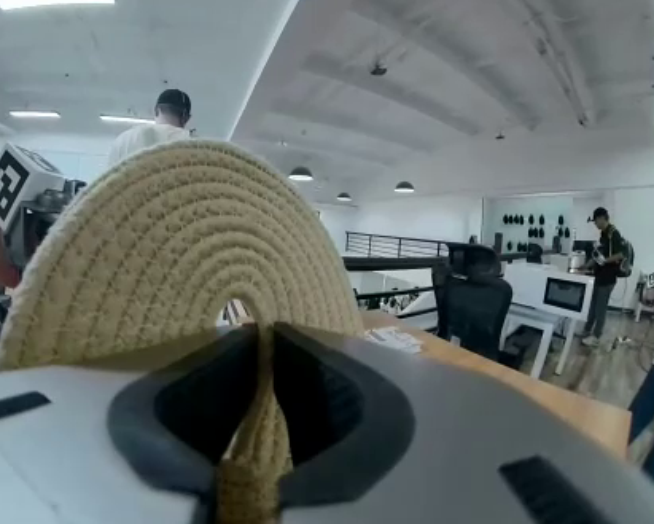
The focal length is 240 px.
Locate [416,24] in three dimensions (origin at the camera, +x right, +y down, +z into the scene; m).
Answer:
(1.249, -2.639, 2.002)

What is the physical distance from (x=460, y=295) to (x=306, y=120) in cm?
459.2

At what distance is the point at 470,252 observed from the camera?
3.925 feet

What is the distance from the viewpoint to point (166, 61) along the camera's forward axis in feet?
7.688

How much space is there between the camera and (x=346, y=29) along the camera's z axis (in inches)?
85.94

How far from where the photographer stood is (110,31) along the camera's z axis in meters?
1.384

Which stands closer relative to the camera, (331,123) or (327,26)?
(327,26)

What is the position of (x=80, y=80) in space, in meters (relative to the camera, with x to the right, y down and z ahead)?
(-4.430, -3.188, 2.077)

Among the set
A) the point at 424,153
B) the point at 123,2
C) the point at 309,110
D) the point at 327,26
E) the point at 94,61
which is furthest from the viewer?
the point at 424,153

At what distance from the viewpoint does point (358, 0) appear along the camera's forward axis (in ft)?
5.492

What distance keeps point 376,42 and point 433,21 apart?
2.679 feet

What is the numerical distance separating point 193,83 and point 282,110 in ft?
6.216

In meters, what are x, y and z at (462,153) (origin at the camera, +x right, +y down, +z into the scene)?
(3.573, -2.545, 5.599)

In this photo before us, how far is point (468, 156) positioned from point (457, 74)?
2.956 m

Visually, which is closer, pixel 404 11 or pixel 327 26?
pixel 327 26

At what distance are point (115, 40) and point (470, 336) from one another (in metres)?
5.014

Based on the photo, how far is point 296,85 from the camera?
3.460 m

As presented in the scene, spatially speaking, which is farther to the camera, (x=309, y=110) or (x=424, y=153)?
(x=424, y=153)

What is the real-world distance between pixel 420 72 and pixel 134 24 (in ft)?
14.026

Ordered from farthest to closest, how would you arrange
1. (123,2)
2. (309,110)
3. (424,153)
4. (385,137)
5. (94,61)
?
(424,153)
(385,137)
(309,110)
(94,61)
(123,2)

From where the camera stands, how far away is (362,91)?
370.5cm

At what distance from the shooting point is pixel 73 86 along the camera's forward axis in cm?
216.3

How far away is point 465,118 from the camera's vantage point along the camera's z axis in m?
4.421
